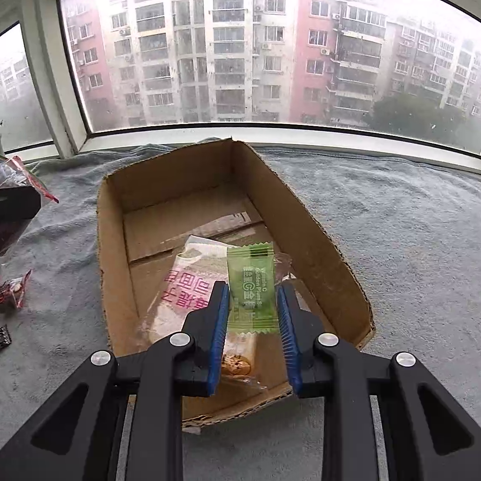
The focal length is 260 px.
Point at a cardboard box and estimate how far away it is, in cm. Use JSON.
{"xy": [333, 262], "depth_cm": 19.1}
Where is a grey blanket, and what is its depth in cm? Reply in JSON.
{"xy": [438, 253], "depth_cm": 25.6}
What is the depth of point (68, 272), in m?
0.24
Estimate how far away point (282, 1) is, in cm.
25.3
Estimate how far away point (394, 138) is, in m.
0.40
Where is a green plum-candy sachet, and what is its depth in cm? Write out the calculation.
Pixel: (250, 287)
Endpoints: (252, 244), (253, 333)
Span in the image = sqrt((253 - 252)^2 + (333 - 244)^2) = 89 px
Actual span ≈ 4.4 cm
Distance from the camera = focal length * actual span / span in the image = 260 * 4.4 / 89 = 12.9 cm
